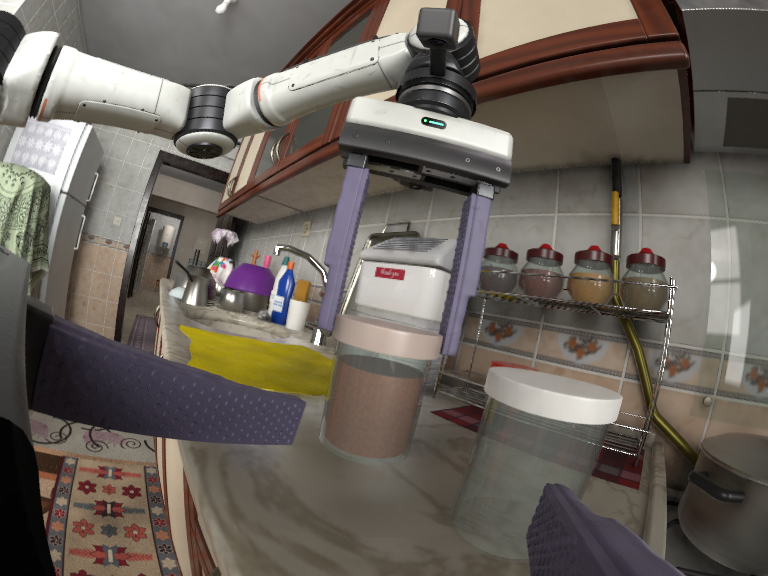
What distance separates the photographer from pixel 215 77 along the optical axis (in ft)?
6.554

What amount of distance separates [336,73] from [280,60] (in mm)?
2211

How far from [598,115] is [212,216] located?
7.699 meters

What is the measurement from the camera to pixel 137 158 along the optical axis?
7.373 ft

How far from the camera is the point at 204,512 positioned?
14.9 centimetres

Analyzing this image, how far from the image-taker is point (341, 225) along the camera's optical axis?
217mm

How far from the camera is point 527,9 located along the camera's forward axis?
1.233 ft

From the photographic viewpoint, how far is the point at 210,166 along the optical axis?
9.031ft

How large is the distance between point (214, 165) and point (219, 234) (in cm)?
141.3

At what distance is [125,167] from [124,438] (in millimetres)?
2434

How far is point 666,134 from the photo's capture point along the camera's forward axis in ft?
1.209

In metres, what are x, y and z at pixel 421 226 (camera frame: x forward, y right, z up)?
(0.957, 0.115, 0.188)

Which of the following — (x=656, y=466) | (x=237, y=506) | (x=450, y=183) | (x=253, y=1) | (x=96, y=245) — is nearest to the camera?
(x=237, y=506)

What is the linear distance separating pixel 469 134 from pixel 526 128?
0.446 m

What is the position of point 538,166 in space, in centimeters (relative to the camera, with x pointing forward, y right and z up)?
(66.7, 37.3, 29.3)

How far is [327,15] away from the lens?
4.397 ft

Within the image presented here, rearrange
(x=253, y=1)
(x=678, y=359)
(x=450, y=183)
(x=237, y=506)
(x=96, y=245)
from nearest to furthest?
(x=237, y=506) < (x=450, y=183) < (x=678, y=359) < (x=253, y=1) < (x=96, y=245)

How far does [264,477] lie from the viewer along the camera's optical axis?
0.696 ft

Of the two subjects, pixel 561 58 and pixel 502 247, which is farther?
pixel 502 247

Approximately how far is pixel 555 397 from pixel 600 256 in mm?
385

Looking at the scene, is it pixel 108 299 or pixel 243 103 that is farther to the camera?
pixel 108 299

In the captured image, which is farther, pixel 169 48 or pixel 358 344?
pixel 169 48

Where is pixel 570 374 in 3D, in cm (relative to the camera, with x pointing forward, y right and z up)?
(55.1, 37.7, -17.5)
